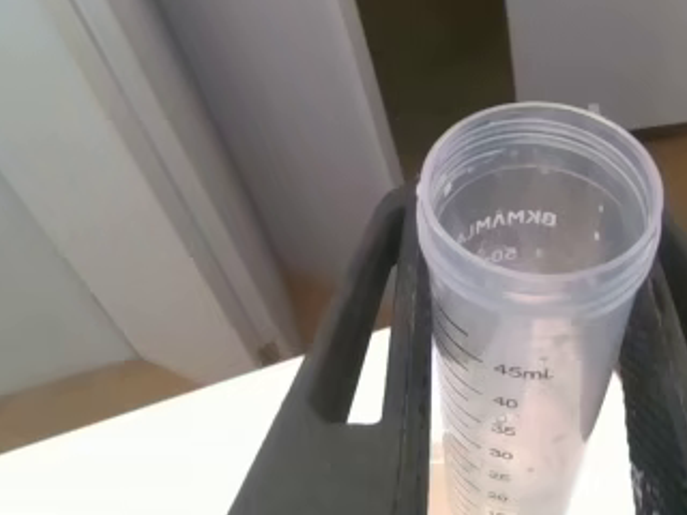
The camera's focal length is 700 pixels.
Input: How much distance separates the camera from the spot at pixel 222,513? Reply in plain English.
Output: From the lens, the spot at pixel 222,513 is about 32.6 centimeters away.
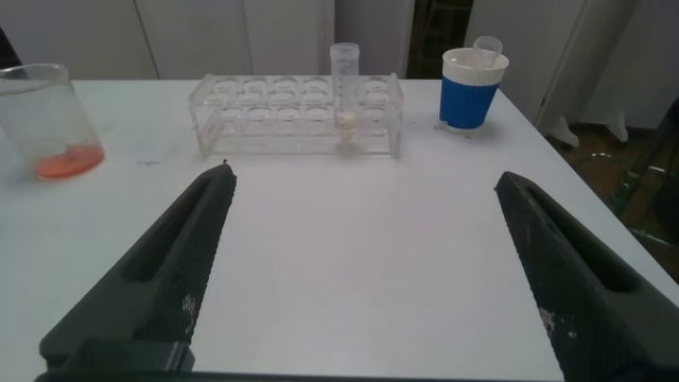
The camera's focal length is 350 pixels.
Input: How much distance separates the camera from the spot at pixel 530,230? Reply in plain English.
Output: From the lens, the spot at pixel 530,230 is about 10.0 centimeters away.
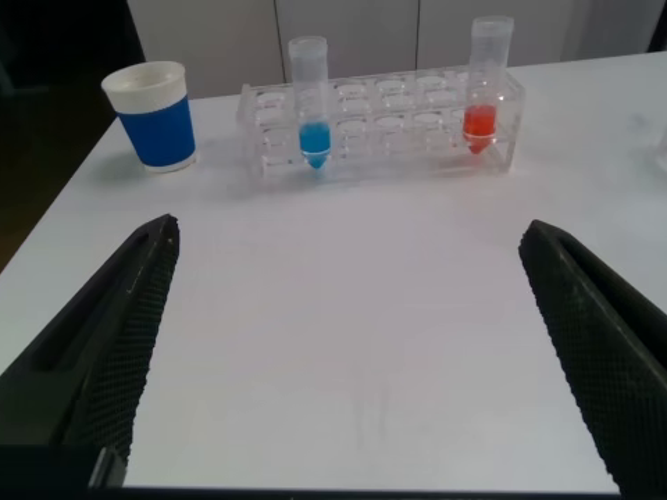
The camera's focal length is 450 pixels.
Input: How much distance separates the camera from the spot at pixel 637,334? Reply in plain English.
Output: From the lens, the spot at pixel 637,334 is about 8.4 centimeters away.
